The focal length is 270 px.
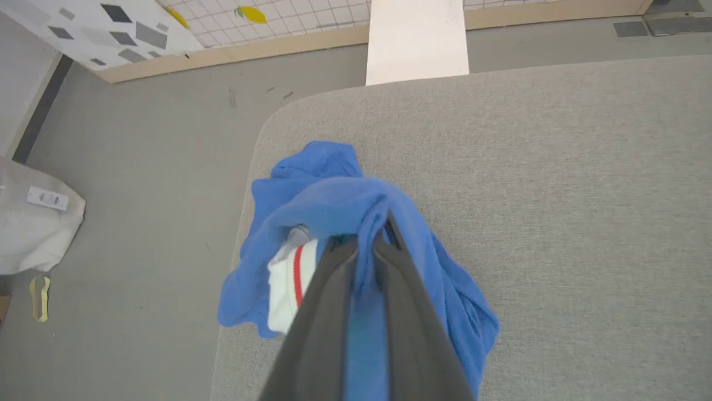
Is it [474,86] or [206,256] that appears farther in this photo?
[206,256]

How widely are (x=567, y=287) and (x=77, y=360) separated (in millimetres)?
1211

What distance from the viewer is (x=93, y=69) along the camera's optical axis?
1019mm

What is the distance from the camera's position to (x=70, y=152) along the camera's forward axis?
107.1 cm

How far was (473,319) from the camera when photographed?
0.645 feet

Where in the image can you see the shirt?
[334, 195]

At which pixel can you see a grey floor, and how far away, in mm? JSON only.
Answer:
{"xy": [139, 166], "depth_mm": 930}

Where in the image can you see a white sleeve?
(287, 278)

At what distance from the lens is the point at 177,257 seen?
77.5 centimetres

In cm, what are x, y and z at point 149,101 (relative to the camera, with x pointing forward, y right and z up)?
(102.7, -77.8, 34.0)

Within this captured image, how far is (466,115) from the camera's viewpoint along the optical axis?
28.7 centimetres

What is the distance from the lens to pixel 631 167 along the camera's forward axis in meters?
0.225

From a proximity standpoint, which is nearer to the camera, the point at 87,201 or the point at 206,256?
the point at 206,256

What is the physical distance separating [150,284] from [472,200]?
905mm

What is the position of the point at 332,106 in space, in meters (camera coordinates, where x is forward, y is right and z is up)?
(0.348, -0.026, 0.107)

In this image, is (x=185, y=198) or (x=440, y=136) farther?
(x=185, y=198)

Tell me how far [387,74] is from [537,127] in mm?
405

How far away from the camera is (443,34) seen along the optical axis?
0.601 meters

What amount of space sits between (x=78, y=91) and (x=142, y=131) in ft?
1.911

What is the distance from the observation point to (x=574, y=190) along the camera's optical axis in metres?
0.232
